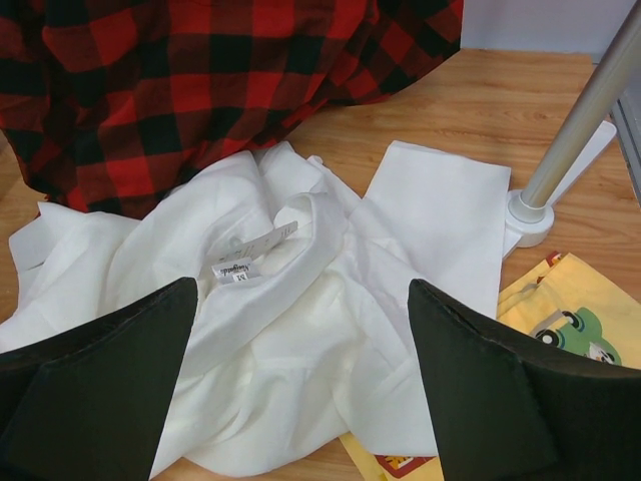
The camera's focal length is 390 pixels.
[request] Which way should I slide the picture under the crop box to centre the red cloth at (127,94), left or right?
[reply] Right.
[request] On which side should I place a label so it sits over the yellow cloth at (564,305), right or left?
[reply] Right.
